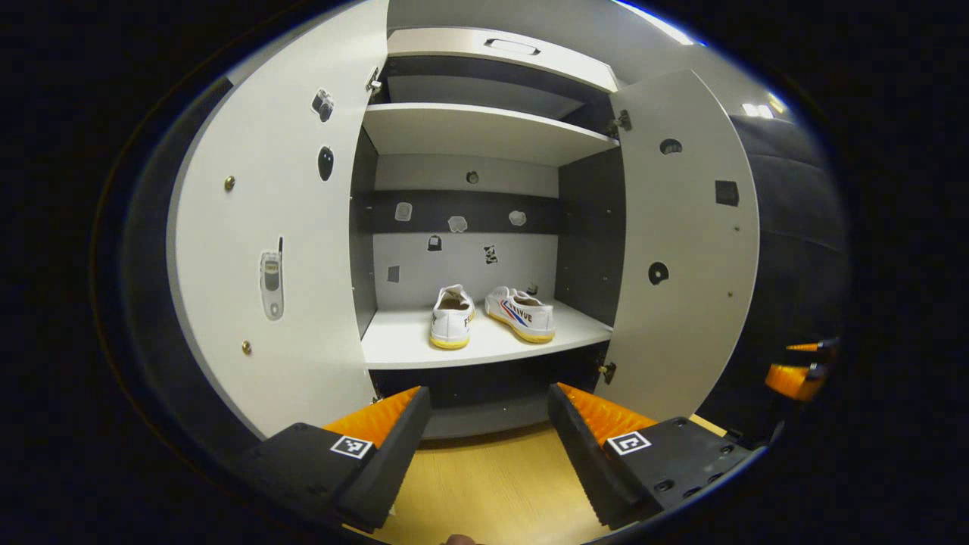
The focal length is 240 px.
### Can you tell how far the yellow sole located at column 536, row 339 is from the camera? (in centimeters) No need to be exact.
38 cm.

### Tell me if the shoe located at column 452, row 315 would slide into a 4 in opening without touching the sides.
Yes.

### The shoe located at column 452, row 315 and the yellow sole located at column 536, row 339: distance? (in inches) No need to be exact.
6 in.

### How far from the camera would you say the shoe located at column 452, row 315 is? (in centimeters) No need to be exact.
37 cm.

